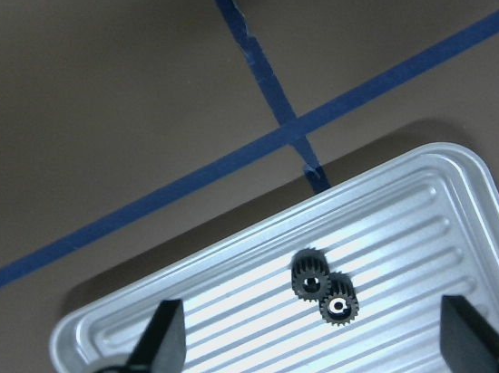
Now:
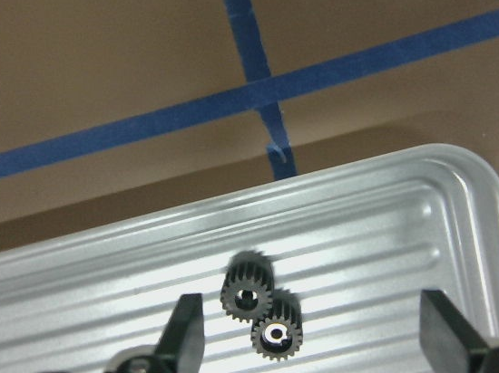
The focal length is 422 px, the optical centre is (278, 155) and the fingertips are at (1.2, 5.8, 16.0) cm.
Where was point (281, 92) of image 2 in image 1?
[306, 127]
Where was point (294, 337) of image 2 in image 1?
[352, 305]
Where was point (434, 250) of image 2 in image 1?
[444, 220]
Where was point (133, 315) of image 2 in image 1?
[228, 313]
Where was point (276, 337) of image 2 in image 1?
[338, 308]
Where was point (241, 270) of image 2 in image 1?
[303, 264]
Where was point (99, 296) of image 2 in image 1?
[200, 304]
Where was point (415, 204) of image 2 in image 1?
[423, 188]
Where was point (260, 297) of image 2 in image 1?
[321, 281]
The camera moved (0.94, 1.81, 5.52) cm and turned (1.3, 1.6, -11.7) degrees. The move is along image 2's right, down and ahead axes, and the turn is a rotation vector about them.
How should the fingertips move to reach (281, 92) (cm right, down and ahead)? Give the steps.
Match in image 1: (306, 127)
Lens distortion: small
With the camera's turn undone = (306, 127) rotated by (-1.3, -1.6, 11.7) degrees = (298, 142)
Disparity in y = 142 - 92 = 50 px
Pixels from centre = 142 - 155 = -13 px
Depth = (focal length · move down - pixels from centre · move ahead) / disparity = (422 · 1.81 - (-13) · 5.52) / 50 = (763.82 - (-71.76)) / 50 = 835.58 / 50 = 16.7 cm
Right of the camera = (x - centre x) · depth / focal length = (281 - 278) · 16.7 / 422 = 0.1 cm
Down from the camera = (y - centre y) · depth / focal length = (92 - 155) · 16.7 / 422 = -2.5 cm
Offset = (right, down, depth) - fingertips = (0.1, -2.5, 16.7) - (1.2, 5.8, 16.0) = (-1.1, -8.3, 0.7) cm
Would the fingertips close on that exact spot? no
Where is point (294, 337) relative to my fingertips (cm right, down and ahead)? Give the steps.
Match in image 1: (352, 305)
Lens distortion: small
With the camera's turn undone = (352, 305) rotated by (-1.3, -1.6, 11.7) degrees = (308, 326)
Disparity in x = 308 - 294 = 14 px
Pixels from centre = 308 - 278 = 30 px
Depth = (focal length · move right - pixels from centre · move ahead) / disparity = (422 · 0.94 - 30 · 5.52) / 14 = (396.68 - 165.6) / 14 = 231.08 / 14 = 16.5 cm
Right of the camera = (x - centre x) · depth / focal length = (294 - 278) · 16.5 / 422 = 0.6 cm
Down from the camera = (y - centre y) · depth / focal length = (337 - 155) · 16.5 / 422 = 7.1 cm
Offset = (right, down, depth) - fingertips = (0.6, 7.1, 16.5) - (1.2, 5.8, 16.0) = (-0.6, 1.3, 0.5) cm
Would the fingertips close on that exact spot? maybe
